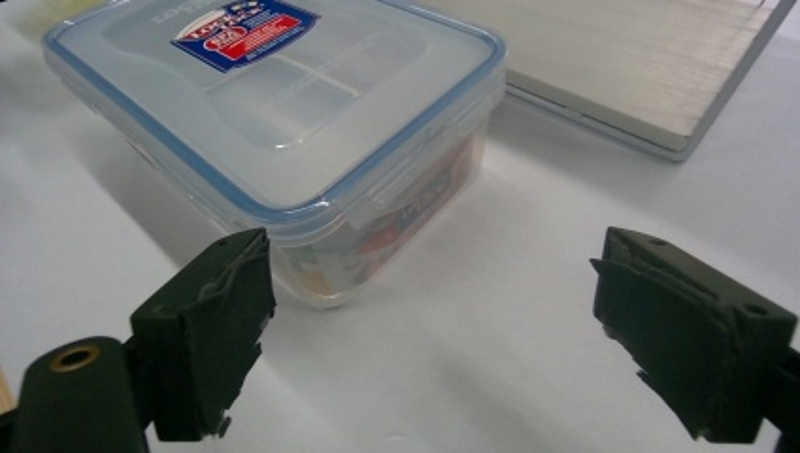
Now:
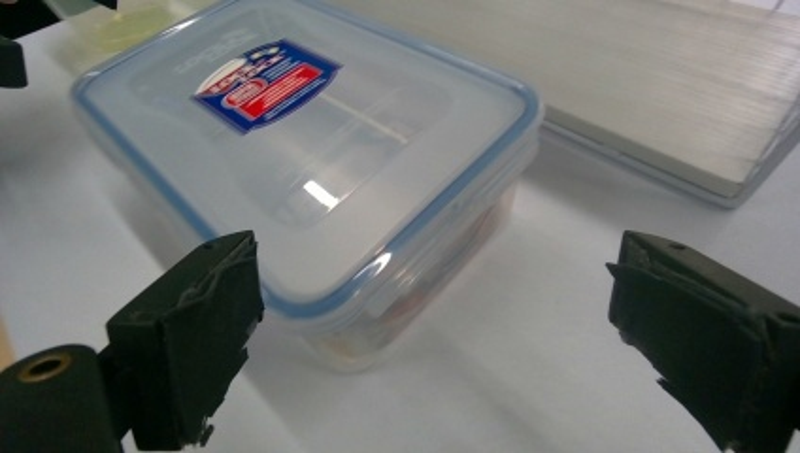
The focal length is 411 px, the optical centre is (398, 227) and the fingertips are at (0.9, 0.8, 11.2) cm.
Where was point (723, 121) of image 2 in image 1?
[671, 85]
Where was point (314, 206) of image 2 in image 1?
[293, 131]
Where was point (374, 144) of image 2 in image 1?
[351, 80]
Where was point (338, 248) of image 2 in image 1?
[316, 166]
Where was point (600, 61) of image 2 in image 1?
[564, 35]
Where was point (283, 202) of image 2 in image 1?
[264, 129]
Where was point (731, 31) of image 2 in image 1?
[678, 12]
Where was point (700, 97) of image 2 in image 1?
[652, 65]
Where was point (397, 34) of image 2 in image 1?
out of view
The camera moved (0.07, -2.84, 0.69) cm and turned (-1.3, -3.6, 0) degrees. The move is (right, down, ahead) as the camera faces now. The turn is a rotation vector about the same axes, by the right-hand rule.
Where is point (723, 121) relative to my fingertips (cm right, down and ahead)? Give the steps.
In image 1: (671, 85)
Lens distortion: small
Corrected for the turn = (671, 85) rotated by (1.3, 3.6, 0) degrees = (712, 68)
Parallax in y = 68 − 121 = -53 px
Pixels from centre = 68 − 227 = -159 px
Depth = (focal length × move down − pixels from centre × move ahead) ÷ parallax = (411 × (-2.84) − (-159) × 0.69) ÷ (-53) = (-1167.24 − (-109.71)) ÷ (-53) = -1057.53 ÷ (-53) = 20.0 cm
Right of the camera ≈ 16.0 cm
Down from the camera ≈ -5.2 cm
Offset = (right, down, depth) − fingertips = (16.0, -5.2, 20.0) − (0.9, 0.8, 11.2) = (15.1, -6.0, 8.8) cm
Is that point where the fingertips would close? no
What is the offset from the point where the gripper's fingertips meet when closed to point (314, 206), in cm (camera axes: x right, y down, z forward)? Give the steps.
In image 1: (293, 131)
Lens distortion: small
Corrected for the turn = (293, 131) rotated by (1.3, 3.6, 0) degrees = (320, 123)
Parallax in y = 123 − 206 = -83 px
Pixels from centre = 123 − 227 = -104 px
Depth = (focal length × move down − pixels from centre × move ahead) ÷ parallax = (411 × (-2.84) − (-104) × 0.69) ÷ (-83) = (-1167.24 − (-71.76)) ÷ (-83) = -1095.48 ÷ (-83) = 13.2 cm
Right of the camera = (x − centre x) × depth ÷ focal length = (314 − 398) × 13.2 ÷ 411 = -2.7 cm
Down from the camera = (y − centre y) × depth ÷ focal length = (206 − 227) × 13.2 ÷ 411 = -0.7 cm
Offset = (right, down, depth) − fingertips = (-2.7, -0.7, 13.2) − (0.9, 0.8, 11.2) = (-3.6, -1.5, 2.0) cm
Is that point where the fingertips would close? no
